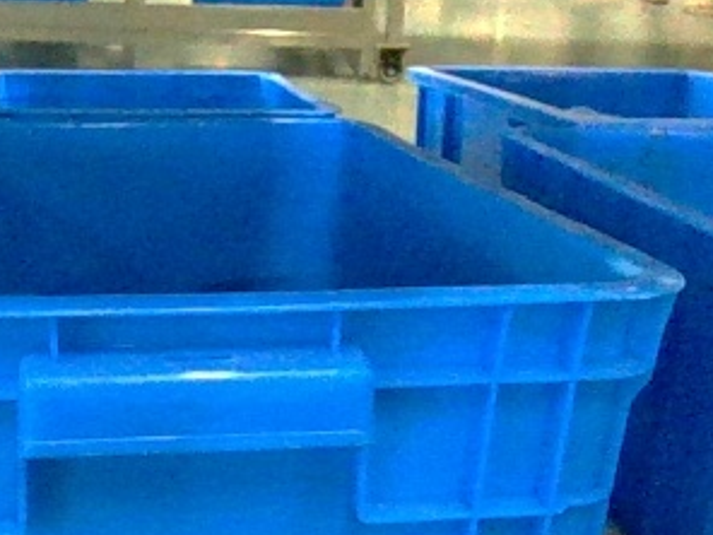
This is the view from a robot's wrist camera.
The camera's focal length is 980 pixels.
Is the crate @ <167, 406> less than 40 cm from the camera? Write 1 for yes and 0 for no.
1
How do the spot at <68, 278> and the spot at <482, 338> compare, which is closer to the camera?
The spot at <482, 338>.
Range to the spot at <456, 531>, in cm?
Around 33.0 cm.
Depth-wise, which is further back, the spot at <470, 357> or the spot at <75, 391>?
The spot at <470, 357>.
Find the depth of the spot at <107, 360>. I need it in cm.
Around 27.2 cm.
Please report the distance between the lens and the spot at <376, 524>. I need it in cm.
Around 32.1 cm.
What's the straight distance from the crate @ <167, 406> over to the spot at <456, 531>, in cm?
Around 11.7 cm.
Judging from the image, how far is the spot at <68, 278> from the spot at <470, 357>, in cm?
Around 45.0 cm.
